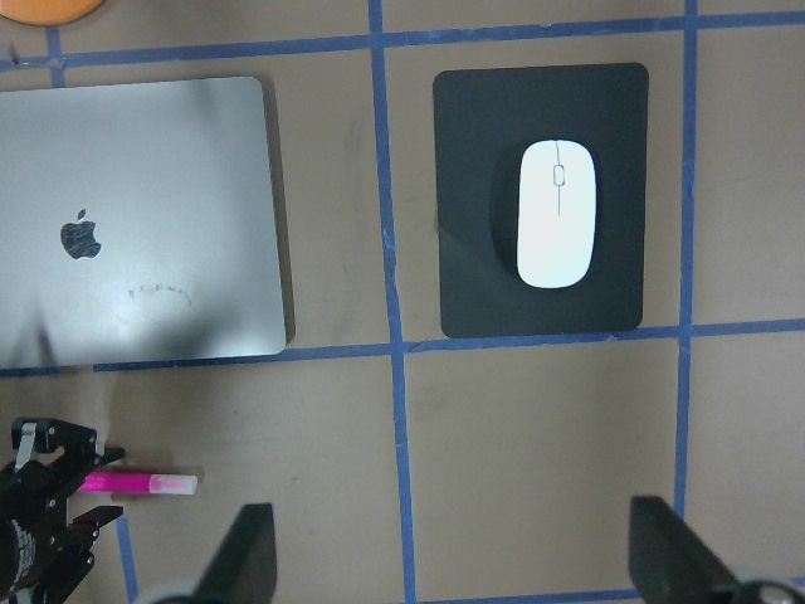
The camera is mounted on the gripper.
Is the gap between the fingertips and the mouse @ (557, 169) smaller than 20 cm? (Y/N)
N
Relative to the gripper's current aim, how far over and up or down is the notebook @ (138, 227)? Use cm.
22.1 to the left, then 8.3 up
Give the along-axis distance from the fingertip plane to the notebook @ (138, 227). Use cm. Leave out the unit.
30.7
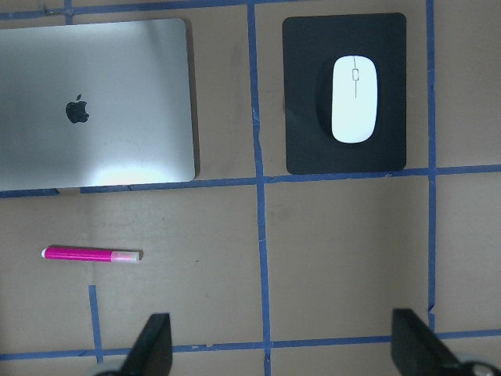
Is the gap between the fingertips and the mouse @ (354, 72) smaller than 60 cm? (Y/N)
Y
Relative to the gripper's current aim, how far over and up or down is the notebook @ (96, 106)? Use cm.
22.2 to the left, then 13.1 up
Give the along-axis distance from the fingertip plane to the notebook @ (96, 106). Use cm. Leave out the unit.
34.6
